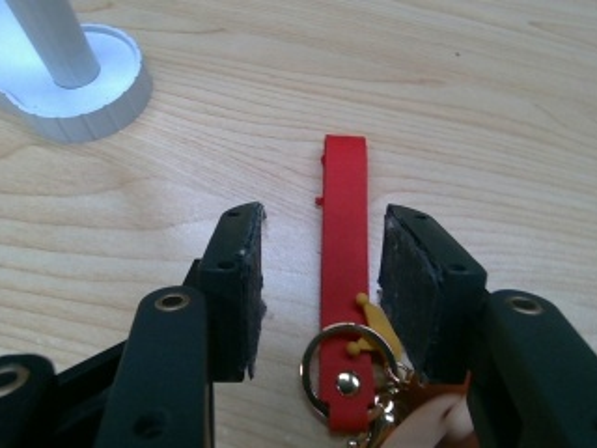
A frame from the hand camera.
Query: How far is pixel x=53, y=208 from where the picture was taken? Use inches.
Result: 6.2 in or so.
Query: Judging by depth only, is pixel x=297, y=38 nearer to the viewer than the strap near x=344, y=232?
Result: No
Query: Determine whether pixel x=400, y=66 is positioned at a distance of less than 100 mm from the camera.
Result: No
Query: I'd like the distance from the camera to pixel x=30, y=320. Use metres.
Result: Roughly 0.136 m.
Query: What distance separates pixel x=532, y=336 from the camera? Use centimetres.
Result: 6.3 cm.
